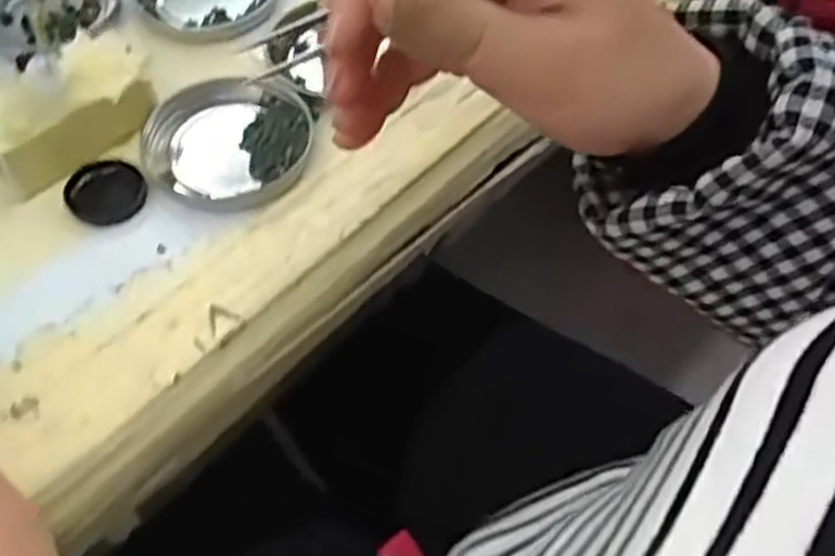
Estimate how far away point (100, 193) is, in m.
0.391
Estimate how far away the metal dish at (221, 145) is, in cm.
40.8
